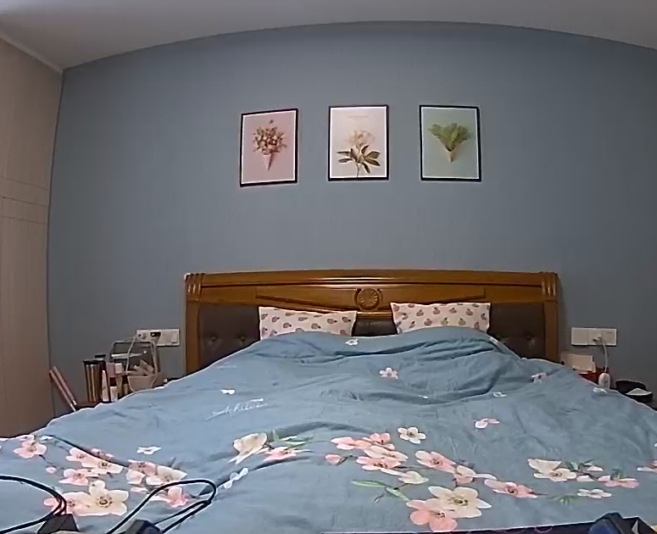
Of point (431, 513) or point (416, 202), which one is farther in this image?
point (416, 202)

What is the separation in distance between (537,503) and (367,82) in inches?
91.48

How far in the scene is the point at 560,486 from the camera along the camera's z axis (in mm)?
769

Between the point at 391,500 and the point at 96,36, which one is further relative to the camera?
the point at 96,36

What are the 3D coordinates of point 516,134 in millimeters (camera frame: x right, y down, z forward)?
(924, -704, 2478)

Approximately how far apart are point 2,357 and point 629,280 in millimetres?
3233

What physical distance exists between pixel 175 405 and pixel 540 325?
1.69 m

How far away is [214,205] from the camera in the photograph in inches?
103.67

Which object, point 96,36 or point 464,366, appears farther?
point 96,36

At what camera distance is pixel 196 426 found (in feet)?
3.79

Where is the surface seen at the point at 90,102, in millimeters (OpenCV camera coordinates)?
(-1410, -1031, 2789)

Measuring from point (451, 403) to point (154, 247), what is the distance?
1832 mm

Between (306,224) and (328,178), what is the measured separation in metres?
0.25

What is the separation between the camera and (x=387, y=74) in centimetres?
258.1

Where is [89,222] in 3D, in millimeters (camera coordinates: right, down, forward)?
(-1338, -300, 2727)

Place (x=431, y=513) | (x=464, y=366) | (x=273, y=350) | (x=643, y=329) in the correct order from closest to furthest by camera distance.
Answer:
(x=431, y=513), (x=464, y=366), (x=273, y=350), (x=643, y=329)

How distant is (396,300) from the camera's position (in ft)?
7.78

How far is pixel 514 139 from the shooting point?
2.48m

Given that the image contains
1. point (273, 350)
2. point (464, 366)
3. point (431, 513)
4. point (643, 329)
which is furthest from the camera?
point (643, 329)

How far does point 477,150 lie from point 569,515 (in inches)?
84.33

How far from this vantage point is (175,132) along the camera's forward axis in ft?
8.85

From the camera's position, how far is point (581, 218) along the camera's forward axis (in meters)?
2.41

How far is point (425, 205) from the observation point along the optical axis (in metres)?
2.50
